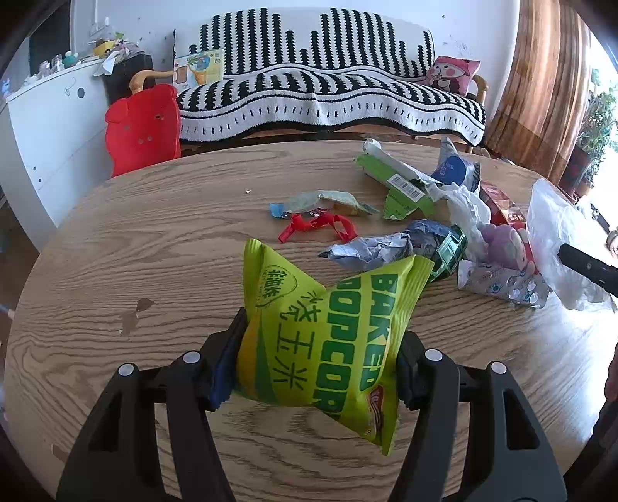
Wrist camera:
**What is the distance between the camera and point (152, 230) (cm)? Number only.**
22.0

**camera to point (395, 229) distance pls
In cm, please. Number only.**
22.1

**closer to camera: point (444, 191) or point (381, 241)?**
point (381, 241)

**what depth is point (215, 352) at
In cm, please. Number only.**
7.1

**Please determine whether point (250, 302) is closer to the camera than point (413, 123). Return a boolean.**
True

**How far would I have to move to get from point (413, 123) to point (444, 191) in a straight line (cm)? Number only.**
80.5

